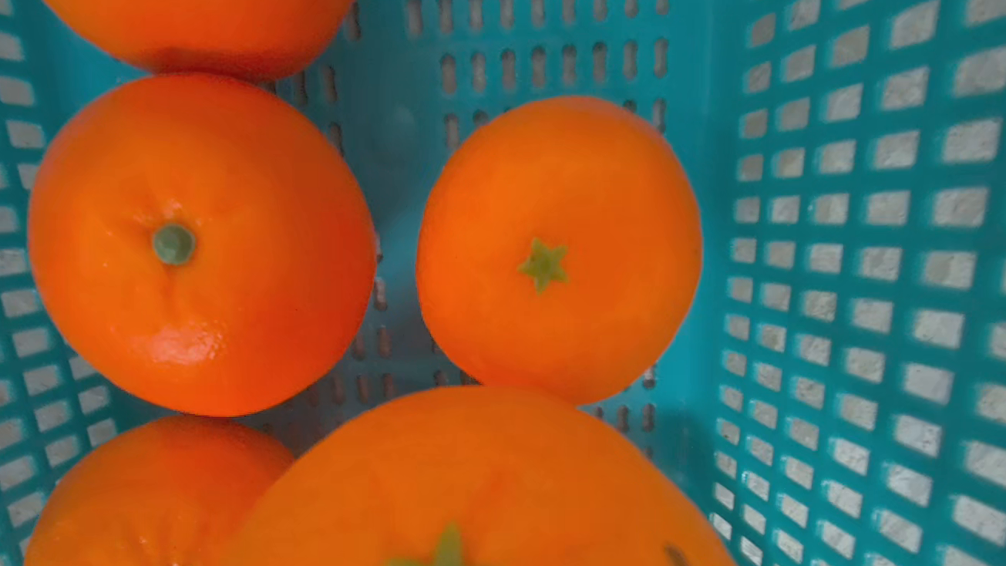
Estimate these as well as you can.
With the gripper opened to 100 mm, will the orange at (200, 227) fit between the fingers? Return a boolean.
true

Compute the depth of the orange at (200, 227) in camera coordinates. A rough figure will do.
Estimated at 107 mm.

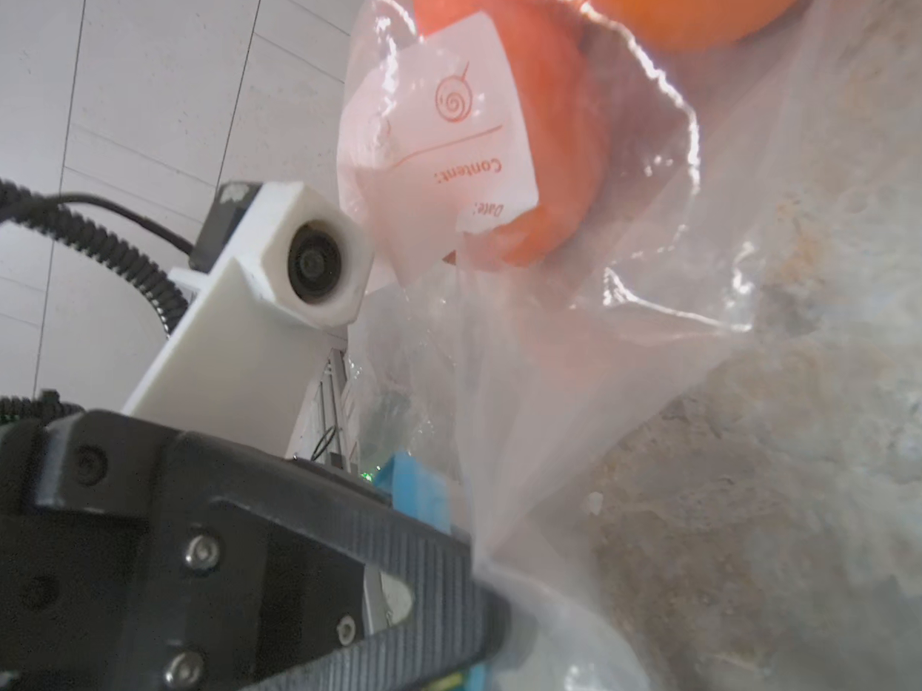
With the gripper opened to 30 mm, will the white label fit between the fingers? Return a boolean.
false

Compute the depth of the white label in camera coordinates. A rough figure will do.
Estimated at 144 mm.

